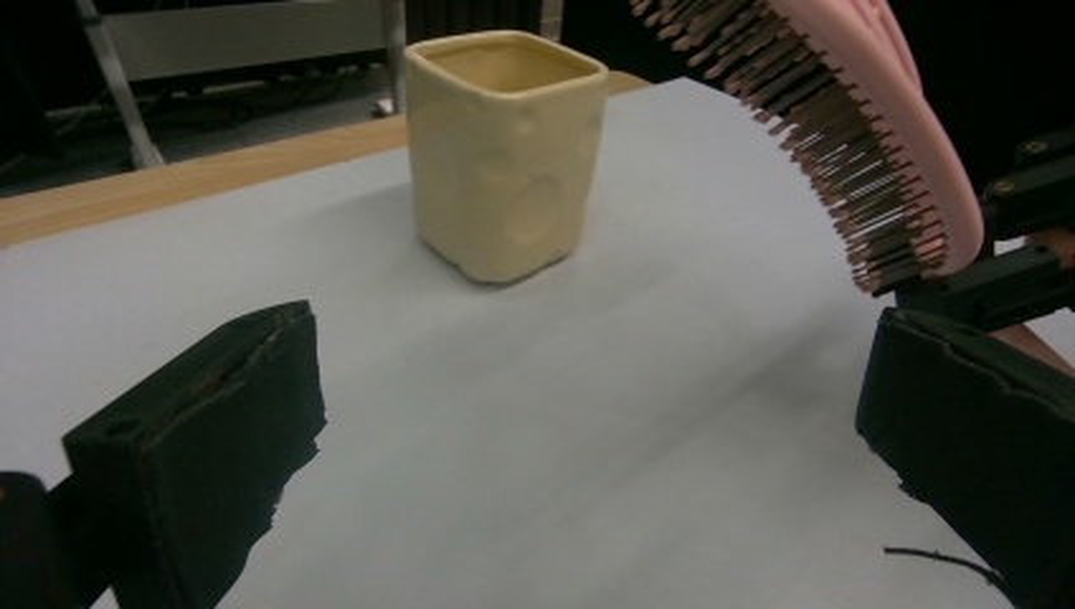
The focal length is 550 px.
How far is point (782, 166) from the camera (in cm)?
46.5
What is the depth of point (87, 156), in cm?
150.9
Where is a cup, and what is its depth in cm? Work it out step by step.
Location: (531, 181)
Opposite edges: (409, 157), (594, 157)
Size in the image = 594 - 409 = 185 px
True size ≈ 9.8 cm
Distance from the camera = focal length × true size / size in the image = 550 × 9.8 / 185 = 29.1 cm
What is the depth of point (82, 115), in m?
1.622
